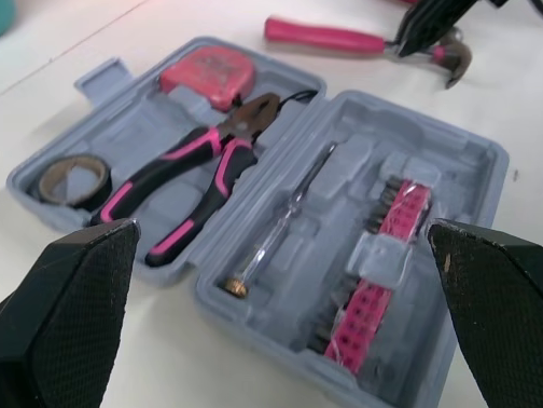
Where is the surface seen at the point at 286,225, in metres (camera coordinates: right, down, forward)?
(0.008, 0.012, 0.239)

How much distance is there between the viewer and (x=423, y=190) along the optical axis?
25.8 cm

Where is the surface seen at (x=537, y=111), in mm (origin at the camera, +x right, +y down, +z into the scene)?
(214, -75, 352)

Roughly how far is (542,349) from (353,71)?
0.326 m

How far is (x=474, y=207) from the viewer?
0.259 m

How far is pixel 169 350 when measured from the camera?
201mm

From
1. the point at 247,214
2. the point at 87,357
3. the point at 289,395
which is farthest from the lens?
the point at 247,214

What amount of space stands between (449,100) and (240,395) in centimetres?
28.0

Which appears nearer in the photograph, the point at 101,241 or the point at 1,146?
the point at 101,241

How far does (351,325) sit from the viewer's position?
0.199 m

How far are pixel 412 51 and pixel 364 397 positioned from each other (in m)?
0.298

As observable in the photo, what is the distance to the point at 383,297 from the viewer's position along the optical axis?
0.687 ft

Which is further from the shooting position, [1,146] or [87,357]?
[1,146]

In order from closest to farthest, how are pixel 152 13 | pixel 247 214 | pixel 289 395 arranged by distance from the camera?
pixel 289 395
pixel 247 214
pixel 152 13

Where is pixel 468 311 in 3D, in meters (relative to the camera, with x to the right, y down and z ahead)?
(0.040, 0.022, 0.089)

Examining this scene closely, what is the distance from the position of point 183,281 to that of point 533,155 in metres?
0.266

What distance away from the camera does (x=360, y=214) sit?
0.250 meters

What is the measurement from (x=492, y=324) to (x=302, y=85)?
0.867ft

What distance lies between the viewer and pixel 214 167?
0.267 meters

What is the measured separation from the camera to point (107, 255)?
8.0 centimetres

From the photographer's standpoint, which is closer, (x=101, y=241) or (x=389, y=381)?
(x=101, y=241)

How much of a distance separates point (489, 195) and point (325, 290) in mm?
120

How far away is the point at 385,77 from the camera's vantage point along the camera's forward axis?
1.187ft
